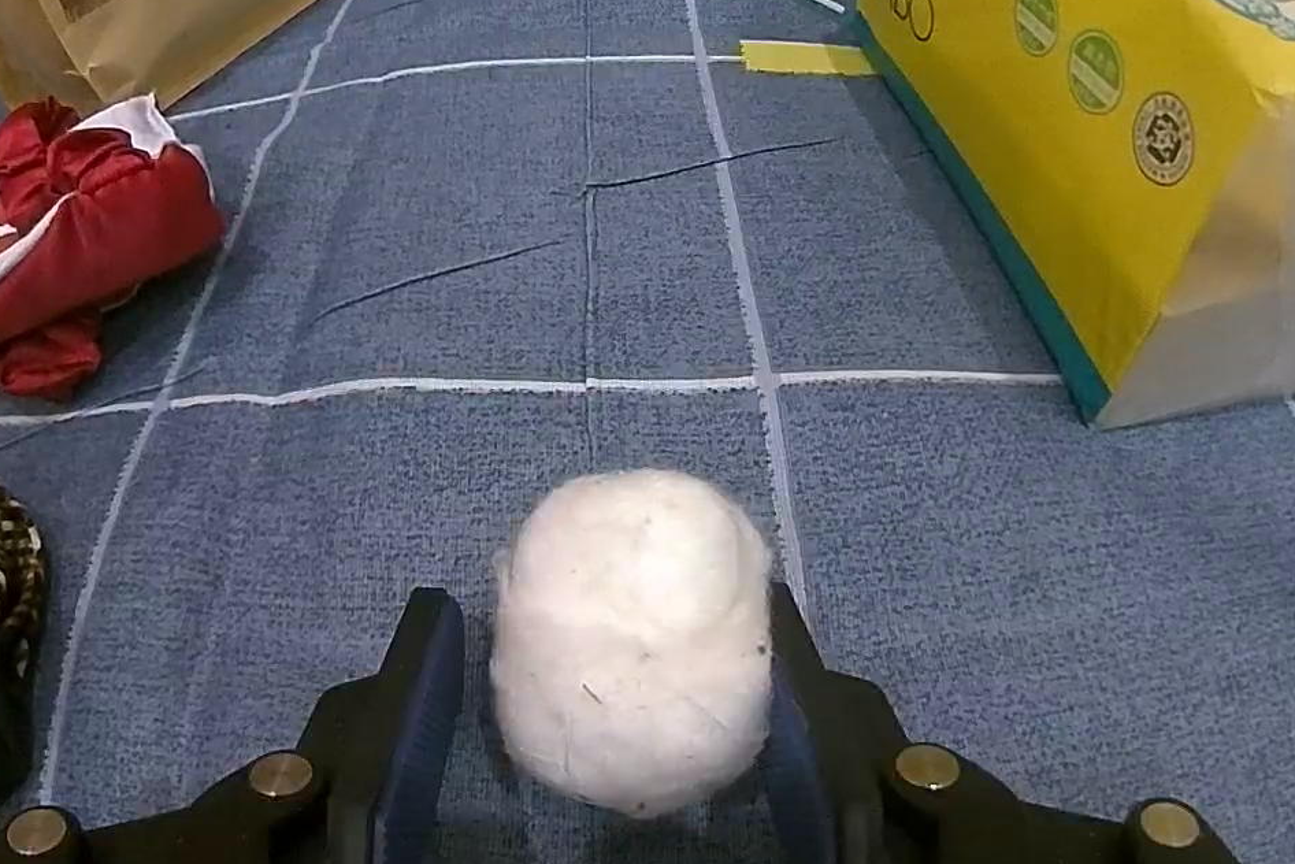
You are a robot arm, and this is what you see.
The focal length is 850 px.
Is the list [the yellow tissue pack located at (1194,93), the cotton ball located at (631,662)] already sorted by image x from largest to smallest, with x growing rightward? Yes
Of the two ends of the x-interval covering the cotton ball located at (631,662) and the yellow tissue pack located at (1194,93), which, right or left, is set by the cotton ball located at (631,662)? Left
